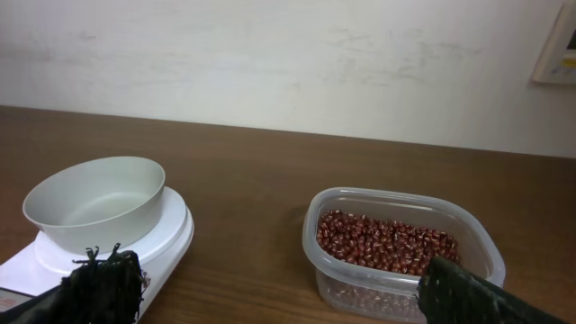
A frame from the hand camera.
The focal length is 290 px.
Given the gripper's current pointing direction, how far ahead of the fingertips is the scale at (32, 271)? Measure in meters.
0.129
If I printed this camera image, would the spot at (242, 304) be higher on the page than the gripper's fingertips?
No
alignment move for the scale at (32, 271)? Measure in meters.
left by 0.235; down by 0.133
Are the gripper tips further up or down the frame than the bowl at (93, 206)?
Down
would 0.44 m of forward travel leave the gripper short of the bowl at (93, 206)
No
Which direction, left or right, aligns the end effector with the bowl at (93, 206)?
left
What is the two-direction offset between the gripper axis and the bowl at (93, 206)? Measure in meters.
left by 0.216; down by 0.109
